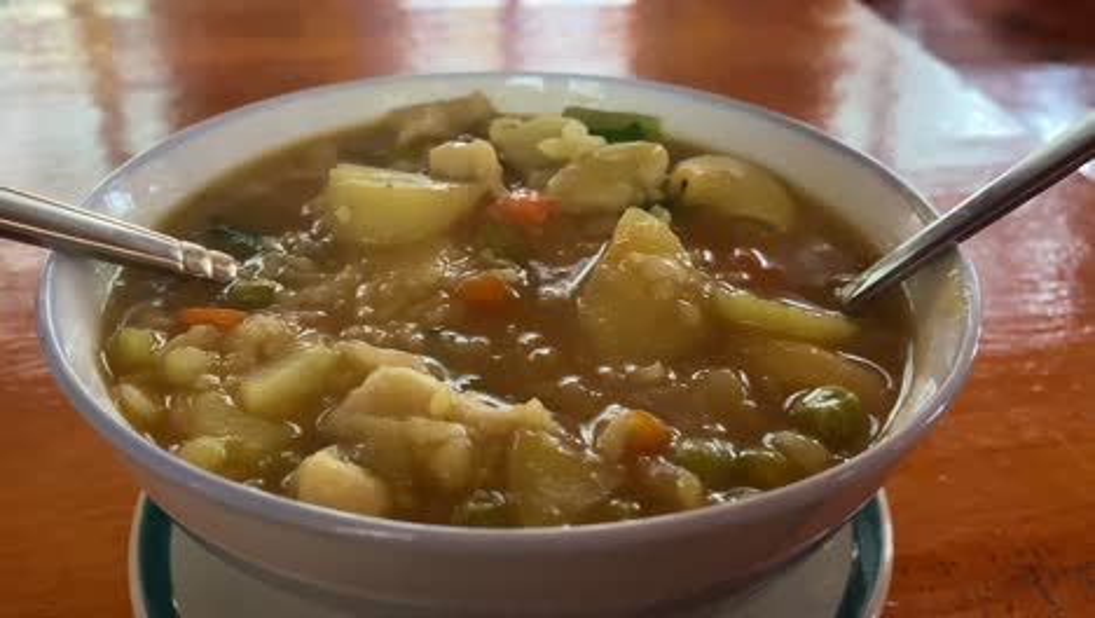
I need to know which is nearer the camera, the sliced carrot at pixel <211, 317> or the chopped green onion at pixel <618, 125>. -> the sliced carrot
I'm curious how long the chopped green onion at pixel <618, 125> is. Use cm. -> about 2.0 centimeters
